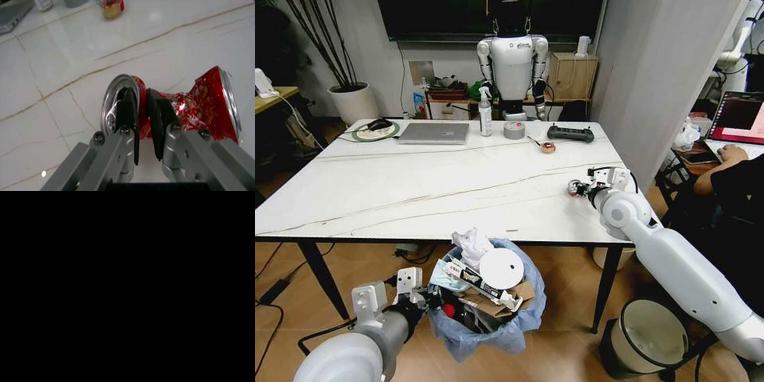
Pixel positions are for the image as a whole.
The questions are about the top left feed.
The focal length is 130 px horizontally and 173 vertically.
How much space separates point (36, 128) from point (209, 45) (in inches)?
12.71

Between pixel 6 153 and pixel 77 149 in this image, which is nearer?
pixel 77 149

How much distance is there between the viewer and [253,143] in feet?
0.470

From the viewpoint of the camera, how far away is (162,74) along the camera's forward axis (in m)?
0.219

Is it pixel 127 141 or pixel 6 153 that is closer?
pixel 127 141

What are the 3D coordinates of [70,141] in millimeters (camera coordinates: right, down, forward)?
(-84, 51, 191)

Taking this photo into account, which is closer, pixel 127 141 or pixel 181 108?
pixel 127 141

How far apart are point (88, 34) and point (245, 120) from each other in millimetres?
334

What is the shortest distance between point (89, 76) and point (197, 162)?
0.225 metres

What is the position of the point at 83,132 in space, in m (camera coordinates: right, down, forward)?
(-0.065, 0.042, 0.193)

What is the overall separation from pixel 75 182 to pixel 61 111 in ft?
0.589

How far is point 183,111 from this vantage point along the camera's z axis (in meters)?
0.134

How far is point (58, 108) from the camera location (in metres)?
0.228

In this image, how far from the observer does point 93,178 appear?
5.9 cm

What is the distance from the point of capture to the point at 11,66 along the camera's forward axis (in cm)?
33.4

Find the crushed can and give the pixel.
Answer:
(174, 107)

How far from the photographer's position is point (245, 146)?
0.143 metres

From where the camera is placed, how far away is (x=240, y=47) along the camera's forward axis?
21.5 centimetres
